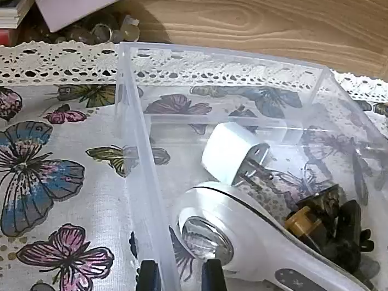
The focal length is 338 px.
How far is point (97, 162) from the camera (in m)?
0.23
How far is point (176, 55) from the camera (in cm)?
20.8
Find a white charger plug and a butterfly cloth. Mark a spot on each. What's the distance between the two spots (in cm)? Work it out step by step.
White charger plug: at (233, 153), depth ~ 21.0 cm
Butterfly cloth: at (30, 172), depth ~ 20.7 cm
Difference across the image ~ 13.2 cm
Depth difference = 21.0 - 20.7 = 0.3 cm
Straight-line distance = sqrt(difference across the image**2 + depth difference**2) = sqrt(13.2**2 + 0.3**2) = 13.2 cm
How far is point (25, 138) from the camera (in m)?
0.22
